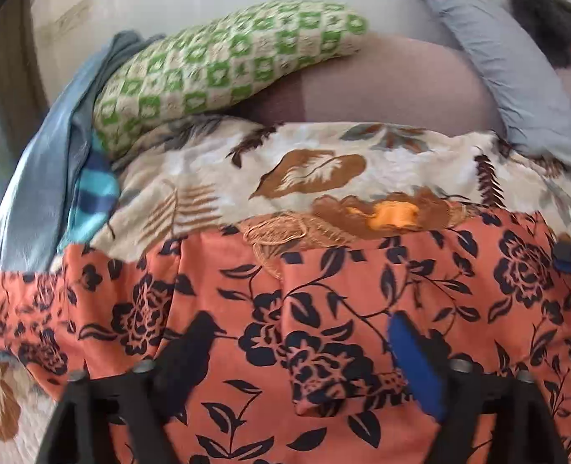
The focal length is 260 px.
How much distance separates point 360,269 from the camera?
0.590 feet

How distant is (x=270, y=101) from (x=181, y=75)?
0.180m

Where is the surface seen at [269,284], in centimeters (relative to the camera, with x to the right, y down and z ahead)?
(-1.3, 4.2, 20.3)

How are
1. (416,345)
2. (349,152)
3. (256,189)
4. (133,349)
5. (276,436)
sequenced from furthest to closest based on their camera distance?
(349,152) → (256,189) → (133,349) → (276,436) → (416,345)

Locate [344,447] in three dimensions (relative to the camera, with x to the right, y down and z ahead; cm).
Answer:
(3.3, 12.7, 10.8)

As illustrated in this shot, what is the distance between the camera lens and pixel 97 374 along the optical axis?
0.419 ft

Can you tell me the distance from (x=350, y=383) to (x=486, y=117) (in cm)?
59.1

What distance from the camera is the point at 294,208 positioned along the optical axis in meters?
0.277

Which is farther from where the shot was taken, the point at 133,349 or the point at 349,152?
the point at 349,152

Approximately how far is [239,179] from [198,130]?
141 millimetres

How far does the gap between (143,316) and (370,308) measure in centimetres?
17.4

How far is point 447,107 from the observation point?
0.408 m

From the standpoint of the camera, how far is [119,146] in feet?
1.163

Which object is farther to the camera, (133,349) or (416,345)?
(133,349)

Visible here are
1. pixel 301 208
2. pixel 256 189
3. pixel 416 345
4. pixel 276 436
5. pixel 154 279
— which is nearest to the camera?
pixel 416 345

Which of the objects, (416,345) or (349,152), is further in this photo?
(349,152)

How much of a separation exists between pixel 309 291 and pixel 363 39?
421 millimetres

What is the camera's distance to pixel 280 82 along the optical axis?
0.420 metres

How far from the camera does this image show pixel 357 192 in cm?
29.2

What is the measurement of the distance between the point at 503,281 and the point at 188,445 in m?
0.277

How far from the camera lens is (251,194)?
0.302 metres

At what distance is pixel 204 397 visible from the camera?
0.440 ft

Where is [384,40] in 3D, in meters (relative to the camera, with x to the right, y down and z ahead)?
(0.203, -0.417, 0.405)
